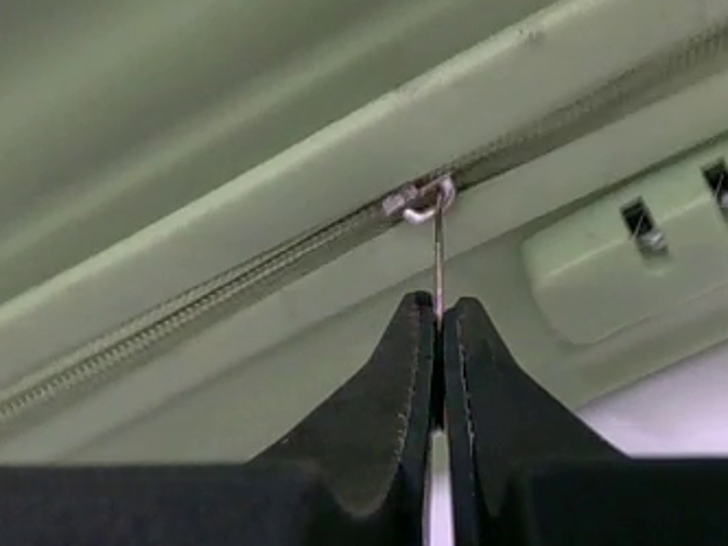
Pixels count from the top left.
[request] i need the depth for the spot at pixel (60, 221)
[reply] 19.2 cm
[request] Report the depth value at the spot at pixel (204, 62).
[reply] 17.0 cm
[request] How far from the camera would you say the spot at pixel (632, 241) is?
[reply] 17.2 cm
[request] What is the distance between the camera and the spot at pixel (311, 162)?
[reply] 15.7 cm
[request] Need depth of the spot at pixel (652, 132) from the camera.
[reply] 16.2 cm
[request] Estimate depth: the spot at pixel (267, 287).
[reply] 18.1 cm
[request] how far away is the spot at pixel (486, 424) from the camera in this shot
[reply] 9.1 cm
